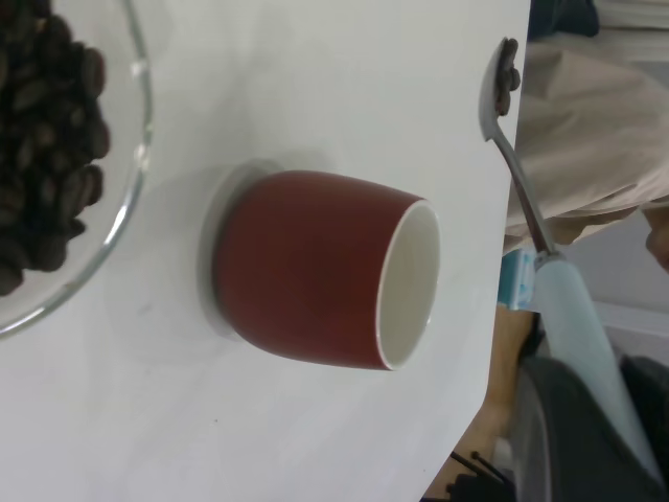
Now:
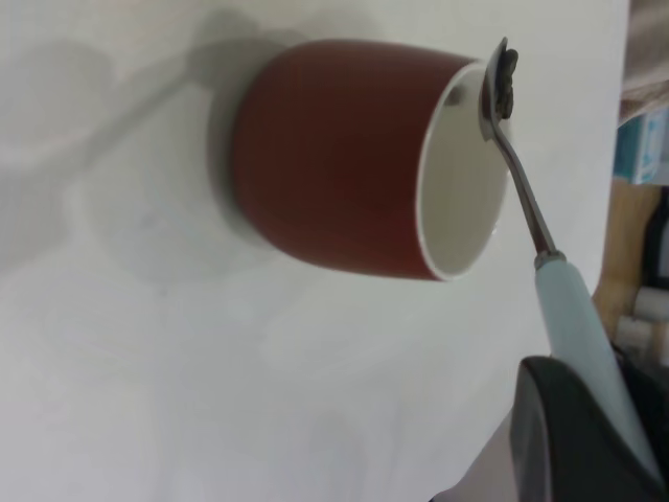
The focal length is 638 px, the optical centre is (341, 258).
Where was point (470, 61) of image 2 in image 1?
[417, 200]
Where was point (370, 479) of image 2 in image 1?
out of view
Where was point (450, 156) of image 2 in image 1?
[392, 270]
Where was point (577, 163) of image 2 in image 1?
[471, 286]
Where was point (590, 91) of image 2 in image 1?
[482, 226]
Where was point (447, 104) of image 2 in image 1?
[394, 229]
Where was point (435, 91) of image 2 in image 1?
[394, 220]
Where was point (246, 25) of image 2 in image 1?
[238, 154]
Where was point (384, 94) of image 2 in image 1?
[354, 219]
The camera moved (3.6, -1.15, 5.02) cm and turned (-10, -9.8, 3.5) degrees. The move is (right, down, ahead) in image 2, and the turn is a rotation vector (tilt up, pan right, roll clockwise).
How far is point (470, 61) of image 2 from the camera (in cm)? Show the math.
Same point in image 1: (417, 200)
Lens distortion: small
Without the rotation = (417, 200) rotated by (10, 9.8, -3.5) degrees = (528, 72)
Shift in x = 528 − 470 = 58 px
Pixels from centre = 528 − 341 = 187 px
Depth = (focal length × move right − pixels from centre × move ahead) / shift = (638 × 3.6 − 187 × 5.02) / 58 = (2296.8 − 938.74) / 58 = 1358.06 / 58 = 23.4 cm
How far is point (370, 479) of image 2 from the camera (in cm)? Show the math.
Same point in image 1: out of view, so can't triangulate
Depth ≈ 42.6 cm
